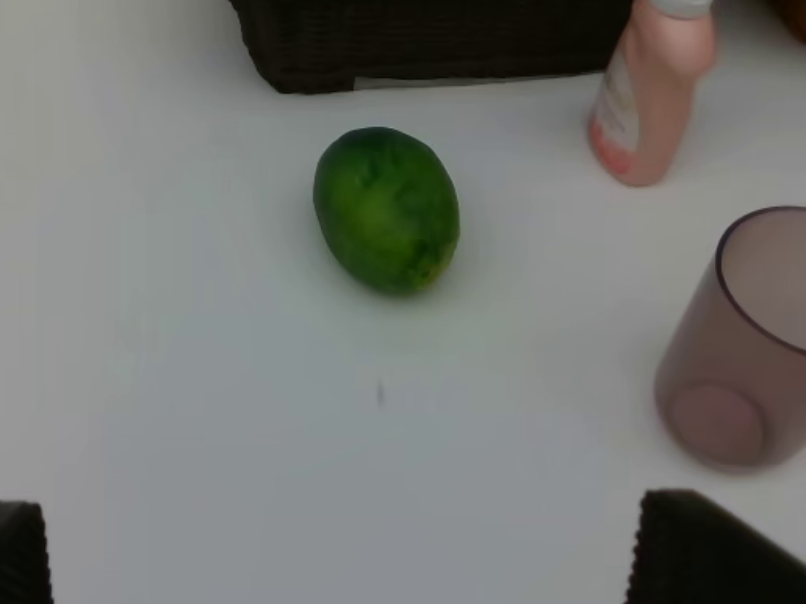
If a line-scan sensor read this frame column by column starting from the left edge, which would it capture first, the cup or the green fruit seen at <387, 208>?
the green fruit
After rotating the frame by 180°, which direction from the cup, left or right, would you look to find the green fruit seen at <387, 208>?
right
